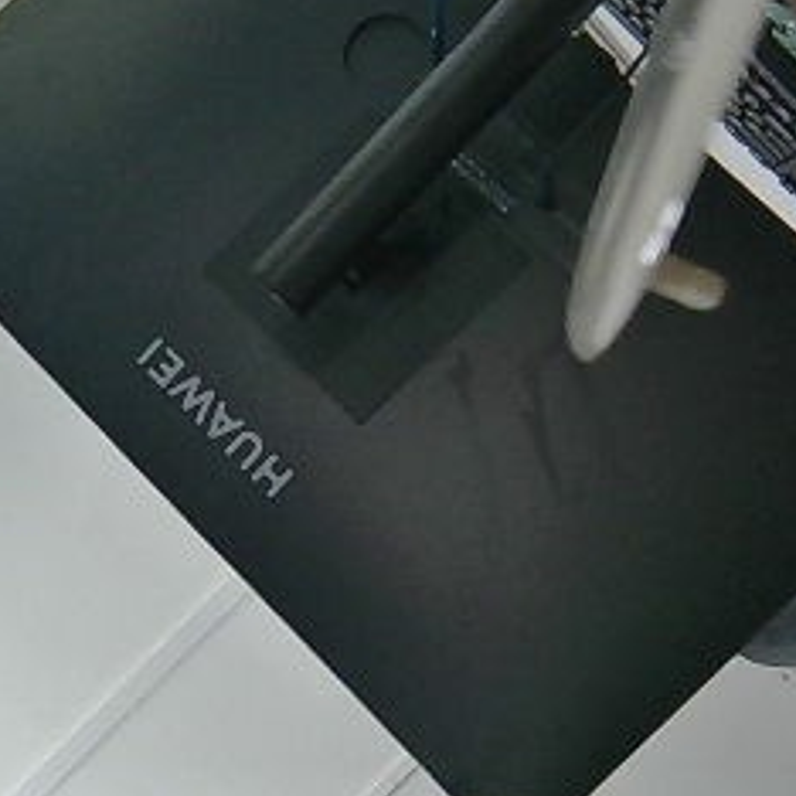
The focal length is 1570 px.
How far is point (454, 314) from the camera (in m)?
0.793
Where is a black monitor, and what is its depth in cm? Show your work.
Pixel: (525, 539)
Edge pixels: (181, 512), (621, 86)
Size in the image = √((621 − 181)² + (512 − 86)²) = 612 px
Actual size ≈ 31.0 cm
Depth = focal length × actual size / size in the image = 1570 × 31.0 / 612 = 79.5 cm
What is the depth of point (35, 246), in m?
0.844
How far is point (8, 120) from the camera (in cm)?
85.8
